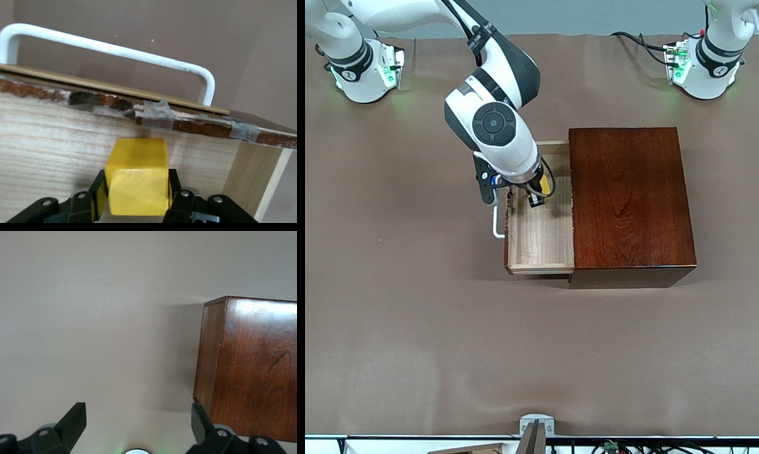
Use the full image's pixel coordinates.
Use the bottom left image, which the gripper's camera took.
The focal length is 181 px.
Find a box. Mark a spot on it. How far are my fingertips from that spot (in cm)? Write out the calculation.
Where the fingertips would meet: pixel (138, 412), depth ≈ 16.4 cm
Box: pixel (250, 370), depth ≈ 42.7 cm
Forward = object depth - fingertip depth = 42.7 - 16.4 = 26.3 cm
Right of the fingertips ≈ 25.1 cm
Down from the fingertips ≈ 0.1 cm
Straight-line distance = √(forward² + right² + down²) = √(26.3² + 25.1² + 0.1²) = 36.4 cm
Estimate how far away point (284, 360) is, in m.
0.419
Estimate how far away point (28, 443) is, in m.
0.102
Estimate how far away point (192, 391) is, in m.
0.664
